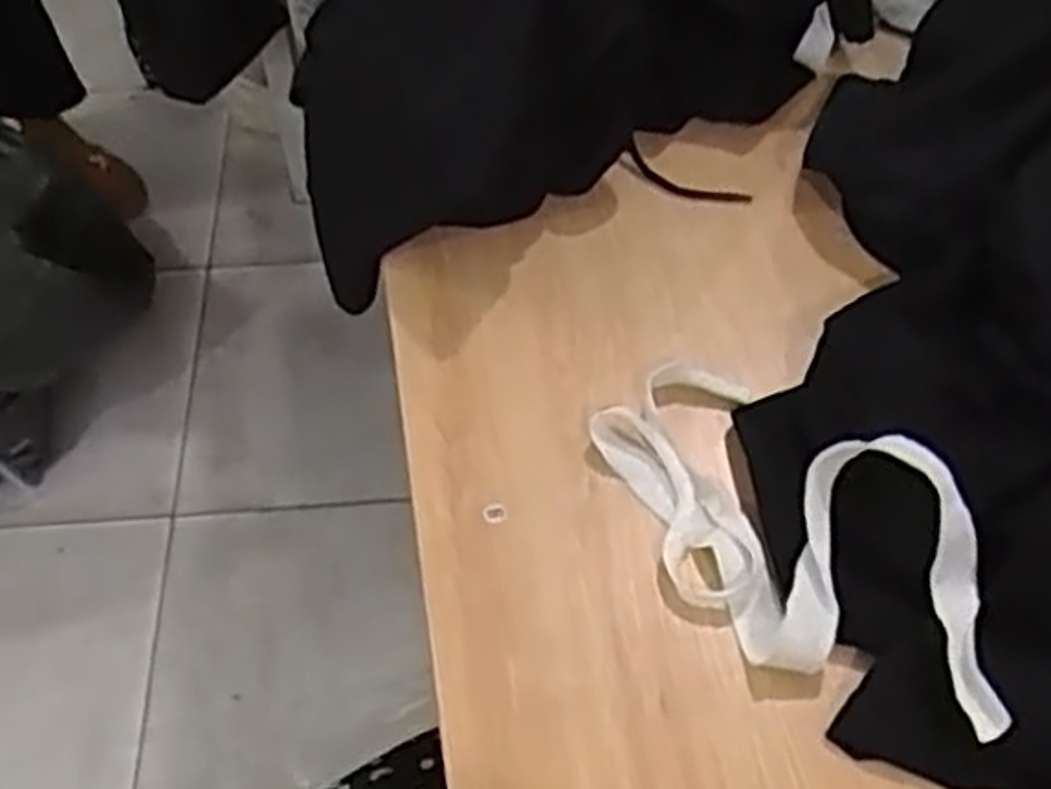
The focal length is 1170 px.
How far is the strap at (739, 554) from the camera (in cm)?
54.0
